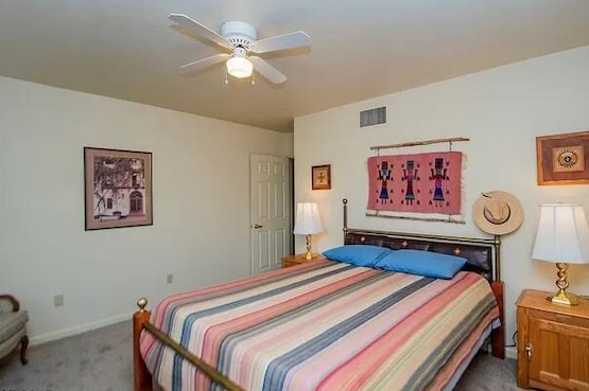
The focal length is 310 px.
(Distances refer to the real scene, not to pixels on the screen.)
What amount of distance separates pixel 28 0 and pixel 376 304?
2.71m

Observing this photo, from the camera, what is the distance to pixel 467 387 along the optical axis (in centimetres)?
232

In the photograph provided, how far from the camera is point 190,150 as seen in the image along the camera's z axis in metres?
4.23

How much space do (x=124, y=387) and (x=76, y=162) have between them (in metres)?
2.25

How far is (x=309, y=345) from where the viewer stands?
1470 millimetres

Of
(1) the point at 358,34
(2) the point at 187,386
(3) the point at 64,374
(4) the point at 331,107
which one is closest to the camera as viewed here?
(2) the point at 187,386

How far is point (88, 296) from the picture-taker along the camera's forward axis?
3390mm

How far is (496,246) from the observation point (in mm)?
2810

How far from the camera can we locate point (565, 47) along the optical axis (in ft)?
7.90

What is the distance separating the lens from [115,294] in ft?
11.8

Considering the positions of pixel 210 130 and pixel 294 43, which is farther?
pixel 210 130

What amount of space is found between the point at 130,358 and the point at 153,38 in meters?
2.65

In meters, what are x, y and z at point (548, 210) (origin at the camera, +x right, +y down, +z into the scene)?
(1.81, 0.10, 2.25)

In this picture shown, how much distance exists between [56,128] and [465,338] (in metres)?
3.97

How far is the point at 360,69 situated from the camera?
2.77 m

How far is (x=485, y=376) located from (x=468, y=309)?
778mm

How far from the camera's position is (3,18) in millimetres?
1943

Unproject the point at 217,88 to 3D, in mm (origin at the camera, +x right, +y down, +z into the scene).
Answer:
(-802, -1112, 3241)

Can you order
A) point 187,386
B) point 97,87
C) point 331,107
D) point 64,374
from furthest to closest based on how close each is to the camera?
point 331,107 → point 97,87 → point 64,374 → point 187,386

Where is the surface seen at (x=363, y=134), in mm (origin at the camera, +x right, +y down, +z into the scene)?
(824, -740, 3753)

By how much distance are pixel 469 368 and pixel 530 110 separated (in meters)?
2.19

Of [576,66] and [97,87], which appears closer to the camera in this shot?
[576,66]

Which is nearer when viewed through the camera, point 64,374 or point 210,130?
point 64,374
